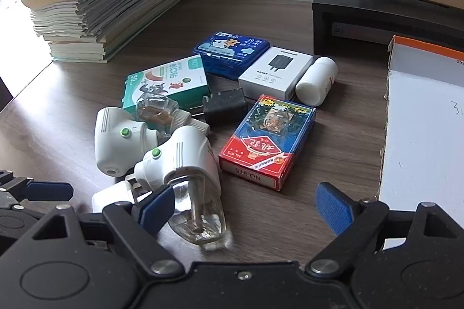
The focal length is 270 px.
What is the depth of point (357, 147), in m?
0.237
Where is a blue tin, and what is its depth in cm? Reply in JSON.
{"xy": [225, 55], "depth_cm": 32.0}
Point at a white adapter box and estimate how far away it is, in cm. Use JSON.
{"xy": [274, 75], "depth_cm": 28.8}
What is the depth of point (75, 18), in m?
0.361
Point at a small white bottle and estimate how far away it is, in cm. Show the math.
Pixel: (313, 86)
Endpoints: (304, 73), (330, 88)
Apparent size = √((330 - 304)² + (88 - 73)²) = 30 px
True size ≈ 3.1 cm
Distance = focal length · true size / apparent size = 270 · 3.1 / 30 = 27.9 cm
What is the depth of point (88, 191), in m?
0.239
